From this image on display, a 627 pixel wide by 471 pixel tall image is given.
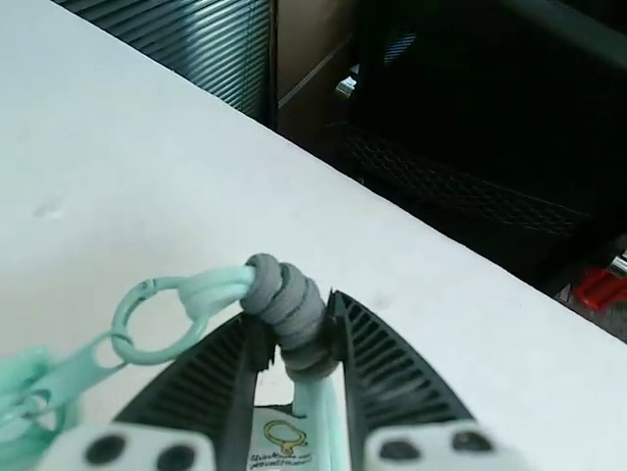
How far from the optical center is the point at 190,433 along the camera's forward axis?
0.263 feet

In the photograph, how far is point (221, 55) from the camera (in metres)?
1.037

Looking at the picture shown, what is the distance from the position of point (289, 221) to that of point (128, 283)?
140 mm

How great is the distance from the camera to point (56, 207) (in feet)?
1.161

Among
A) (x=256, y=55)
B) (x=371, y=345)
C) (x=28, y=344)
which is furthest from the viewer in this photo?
(x=256, y=55)

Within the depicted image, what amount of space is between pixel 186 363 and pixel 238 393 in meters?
0.014

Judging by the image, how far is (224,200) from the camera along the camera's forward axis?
1.290ft

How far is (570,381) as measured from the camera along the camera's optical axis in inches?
14.34

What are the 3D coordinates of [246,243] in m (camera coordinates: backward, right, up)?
(-0.372, -0.066, -0.007)

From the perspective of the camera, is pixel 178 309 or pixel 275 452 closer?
pixel 275 452

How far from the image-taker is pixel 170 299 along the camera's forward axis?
0.332 m

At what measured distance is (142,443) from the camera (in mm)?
75

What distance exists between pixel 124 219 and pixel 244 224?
96mm

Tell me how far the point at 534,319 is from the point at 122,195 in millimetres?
372

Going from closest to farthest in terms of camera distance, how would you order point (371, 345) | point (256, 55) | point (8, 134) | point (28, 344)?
point (371, 345)
point (28, 344)
point (8, 134)
point (256, 55)

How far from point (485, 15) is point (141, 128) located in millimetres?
375

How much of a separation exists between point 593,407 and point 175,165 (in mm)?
408

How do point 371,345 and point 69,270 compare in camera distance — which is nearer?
point 371,345

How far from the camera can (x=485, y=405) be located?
336 millimetres

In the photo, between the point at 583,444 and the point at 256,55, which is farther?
the point at 256,55

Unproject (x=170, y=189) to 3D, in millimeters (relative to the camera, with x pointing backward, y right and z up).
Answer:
(-387, -134, 40)

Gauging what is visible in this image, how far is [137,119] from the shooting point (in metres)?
0.424

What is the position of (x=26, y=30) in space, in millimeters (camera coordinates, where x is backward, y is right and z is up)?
(-458, -310, 214)
